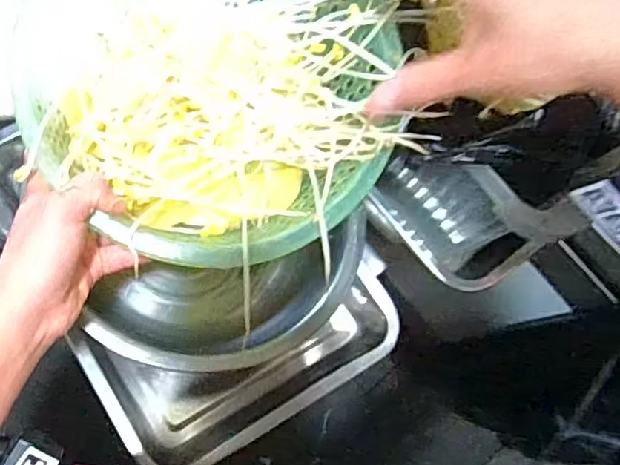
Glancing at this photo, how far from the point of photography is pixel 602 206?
363 millimetres

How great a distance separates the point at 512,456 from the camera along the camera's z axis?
145.5cm

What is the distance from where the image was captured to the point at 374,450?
1505 mm

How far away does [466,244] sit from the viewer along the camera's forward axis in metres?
0.56

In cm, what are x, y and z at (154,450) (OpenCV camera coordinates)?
(-15.0, 21.2, 52.2)

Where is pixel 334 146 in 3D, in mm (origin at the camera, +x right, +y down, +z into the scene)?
(11, -54, 403)

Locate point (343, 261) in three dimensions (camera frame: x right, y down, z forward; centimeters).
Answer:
(2.4, 2.8, 51.9)

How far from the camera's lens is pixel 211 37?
0.40 metres

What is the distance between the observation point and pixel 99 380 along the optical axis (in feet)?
1.63

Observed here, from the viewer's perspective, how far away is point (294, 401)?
0.55 m

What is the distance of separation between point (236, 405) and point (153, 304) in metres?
0.13

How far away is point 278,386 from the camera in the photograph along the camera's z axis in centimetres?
58.6

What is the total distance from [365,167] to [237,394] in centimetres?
29.2

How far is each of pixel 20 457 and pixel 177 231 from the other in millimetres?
193

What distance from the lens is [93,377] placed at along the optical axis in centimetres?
49.6

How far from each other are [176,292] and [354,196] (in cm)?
23.7
